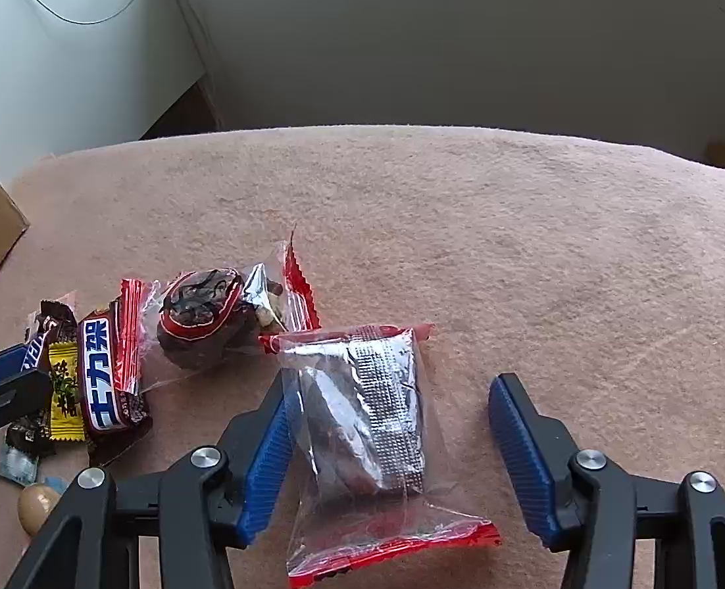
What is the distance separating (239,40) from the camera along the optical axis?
2.003 feet

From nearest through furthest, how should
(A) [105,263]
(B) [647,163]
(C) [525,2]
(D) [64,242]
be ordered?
(B) [647,163] < (A) [105,263] < (D) [64,242] < (C) [525,2]

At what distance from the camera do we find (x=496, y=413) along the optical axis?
10.9 centimetres

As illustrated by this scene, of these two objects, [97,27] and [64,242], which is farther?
[97,27]

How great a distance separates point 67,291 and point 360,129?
0.202 meters

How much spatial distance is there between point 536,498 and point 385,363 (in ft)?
0.163

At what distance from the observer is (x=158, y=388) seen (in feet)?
0.492

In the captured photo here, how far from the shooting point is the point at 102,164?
277 millimetres

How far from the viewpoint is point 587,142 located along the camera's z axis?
0.573 ft

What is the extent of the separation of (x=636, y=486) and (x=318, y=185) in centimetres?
18.0

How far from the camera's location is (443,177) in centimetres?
18.0

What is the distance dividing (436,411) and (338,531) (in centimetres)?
5.1

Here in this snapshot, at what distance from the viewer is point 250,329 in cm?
13.6

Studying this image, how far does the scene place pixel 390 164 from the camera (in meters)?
0.193

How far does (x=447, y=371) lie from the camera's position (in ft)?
0.428

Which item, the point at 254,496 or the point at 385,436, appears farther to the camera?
the point at 385,436

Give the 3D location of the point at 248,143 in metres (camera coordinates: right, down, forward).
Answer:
(-0.072, -0.093, 0.233)

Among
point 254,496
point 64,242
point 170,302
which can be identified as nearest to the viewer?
point 254,496

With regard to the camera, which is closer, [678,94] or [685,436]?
[685,436]

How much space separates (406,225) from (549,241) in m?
0.060

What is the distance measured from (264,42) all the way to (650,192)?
67.9cm

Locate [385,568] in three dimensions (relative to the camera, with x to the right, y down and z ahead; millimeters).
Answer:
(5, 81, 100)

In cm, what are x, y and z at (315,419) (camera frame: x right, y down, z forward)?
(-1.2, 3.0, 9.4)
